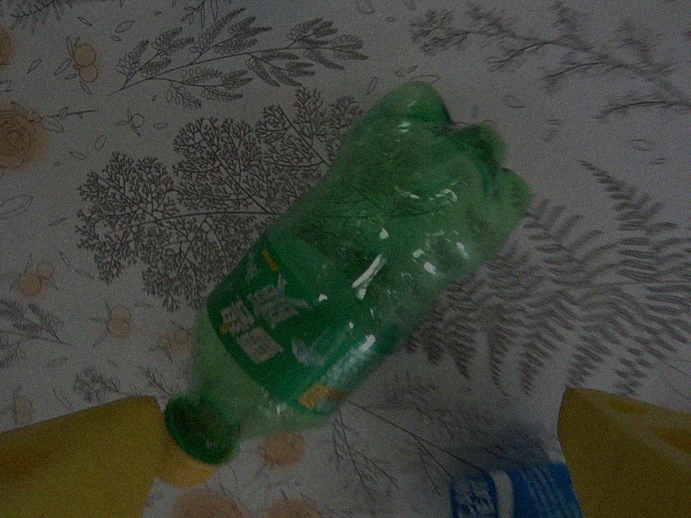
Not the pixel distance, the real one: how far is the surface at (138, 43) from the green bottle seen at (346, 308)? 15.1 cm
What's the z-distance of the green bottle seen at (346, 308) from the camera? 12.2 cm
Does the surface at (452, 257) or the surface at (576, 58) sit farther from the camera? the surface at (576, 58)
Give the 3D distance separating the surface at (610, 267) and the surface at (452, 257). 8.3 cm
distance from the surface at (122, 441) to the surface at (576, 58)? 19.2 cm
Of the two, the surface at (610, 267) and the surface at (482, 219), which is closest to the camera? the surface at (482, 219)
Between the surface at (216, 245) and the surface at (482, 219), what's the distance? 11.4 cm
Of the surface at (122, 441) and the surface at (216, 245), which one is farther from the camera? the surface at (216, 245)
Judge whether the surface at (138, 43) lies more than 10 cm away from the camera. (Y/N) Y
